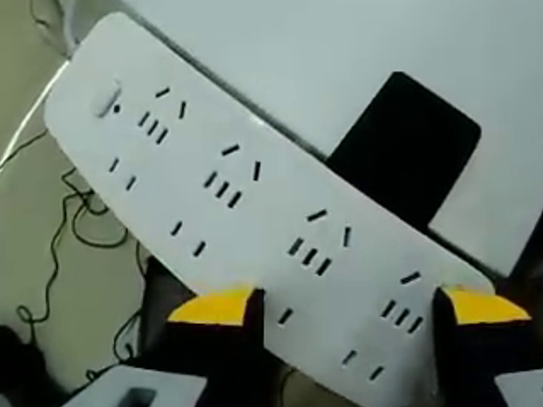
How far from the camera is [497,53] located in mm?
139

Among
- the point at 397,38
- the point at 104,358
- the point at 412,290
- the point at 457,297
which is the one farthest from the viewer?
the point at 104,358

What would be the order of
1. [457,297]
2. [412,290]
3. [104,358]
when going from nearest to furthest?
[457,297]
[412,290]
[104,358]

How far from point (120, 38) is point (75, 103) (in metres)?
0.04

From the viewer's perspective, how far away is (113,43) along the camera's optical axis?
0.504 ft

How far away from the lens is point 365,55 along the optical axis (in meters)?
0.15

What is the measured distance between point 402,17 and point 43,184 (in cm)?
119.2

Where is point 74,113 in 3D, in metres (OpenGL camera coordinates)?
(-0.100, 0.038, -0.155)

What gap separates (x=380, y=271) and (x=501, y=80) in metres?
0.11

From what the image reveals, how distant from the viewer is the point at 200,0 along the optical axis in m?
0.16

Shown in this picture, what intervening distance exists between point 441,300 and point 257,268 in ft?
0.22

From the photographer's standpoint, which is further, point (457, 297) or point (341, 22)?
point (341, 22)

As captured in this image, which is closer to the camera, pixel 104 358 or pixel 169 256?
pixel 169 256

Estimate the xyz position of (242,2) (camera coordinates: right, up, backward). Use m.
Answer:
(-0.018, 0.099, -0.160)

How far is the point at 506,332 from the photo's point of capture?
0.238 ft

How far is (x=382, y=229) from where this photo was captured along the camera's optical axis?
12.7 centimetres

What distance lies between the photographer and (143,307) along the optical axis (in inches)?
35.16

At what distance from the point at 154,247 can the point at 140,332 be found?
87.1 cm

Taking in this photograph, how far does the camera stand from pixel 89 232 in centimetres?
97.0

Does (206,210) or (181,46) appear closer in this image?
(206,210)

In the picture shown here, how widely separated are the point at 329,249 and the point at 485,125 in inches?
3.56

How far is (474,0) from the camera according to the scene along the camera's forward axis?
143mm

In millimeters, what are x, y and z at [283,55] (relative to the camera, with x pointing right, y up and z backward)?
(4, 67, -154)
